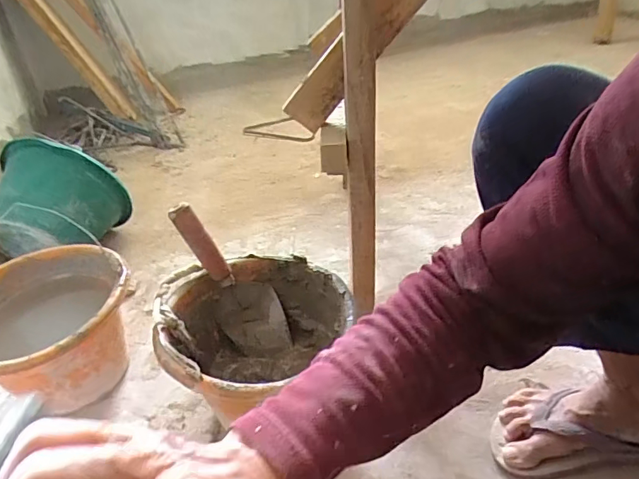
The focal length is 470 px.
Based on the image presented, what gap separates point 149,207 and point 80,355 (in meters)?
0.61

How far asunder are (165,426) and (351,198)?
16.60 inches

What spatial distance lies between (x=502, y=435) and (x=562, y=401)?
87 mm

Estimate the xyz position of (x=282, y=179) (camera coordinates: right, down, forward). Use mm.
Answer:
(-102, -165, 1281)

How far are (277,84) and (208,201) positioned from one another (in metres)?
0.84

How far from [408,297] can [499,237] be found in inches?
3.05

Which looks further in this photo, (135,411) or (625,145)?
(135,411)

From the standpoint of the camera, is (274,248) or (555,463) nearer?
(555,463)

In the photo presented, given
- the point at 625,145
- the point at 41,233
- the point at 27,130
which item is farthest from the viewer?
the point at 27,130

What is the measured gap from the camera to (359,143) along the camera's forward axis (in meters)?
0.63

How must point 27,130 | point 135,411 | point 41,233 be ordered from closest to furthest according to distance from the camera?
point 135,411
point 41,233
point 27,130

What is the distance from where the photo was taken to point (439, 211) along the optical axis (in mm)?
1098

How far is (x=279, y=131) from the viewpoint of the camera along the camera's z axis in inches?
60.35

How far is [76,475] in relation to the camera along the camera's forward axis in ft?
0.54

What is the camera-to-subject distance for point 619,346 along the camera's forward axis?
51.9 cm

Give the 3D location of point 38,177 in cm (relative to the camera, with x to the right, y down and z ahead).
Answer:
(-52.0, -11.5, 86.6)

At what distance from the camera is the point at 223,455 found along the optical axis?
0.24m

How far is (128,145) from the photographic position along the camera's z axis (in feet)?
4.61

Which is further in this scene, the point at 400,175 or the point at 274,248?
the point at 400,175

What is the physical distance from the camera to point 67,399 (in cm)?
64.7

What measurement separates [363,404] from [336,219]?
2.631 ft

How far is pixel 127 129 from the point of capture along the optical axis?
142.6cm

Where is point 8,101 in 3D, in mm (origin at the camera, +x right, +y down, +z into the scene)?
(-774, -344, 1162)
